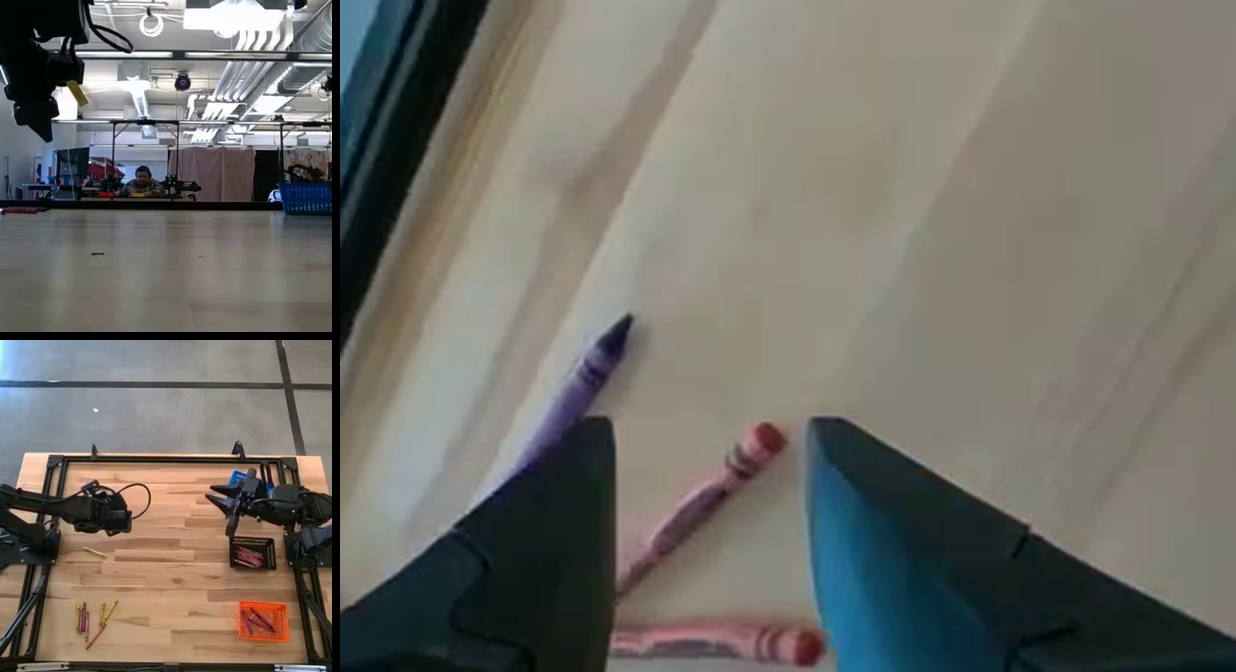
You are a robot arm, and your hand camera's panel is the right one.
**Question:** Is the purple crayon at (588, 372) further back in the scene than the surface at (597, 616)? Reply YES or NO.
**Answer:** YES.

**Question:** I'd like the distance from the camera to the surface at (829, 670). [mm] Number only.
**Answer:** 241

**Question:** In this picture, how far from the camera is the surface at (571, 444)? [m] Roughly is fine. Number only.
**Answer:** 0.09

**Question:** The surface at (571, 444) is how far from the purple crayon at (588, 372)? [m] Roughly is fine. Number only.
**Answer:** 0.19

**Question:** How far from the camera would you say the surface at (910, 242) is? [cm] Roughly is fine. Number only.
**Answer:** 24

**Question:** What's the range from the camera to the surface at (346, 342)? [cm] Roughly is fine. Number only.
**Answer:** 34

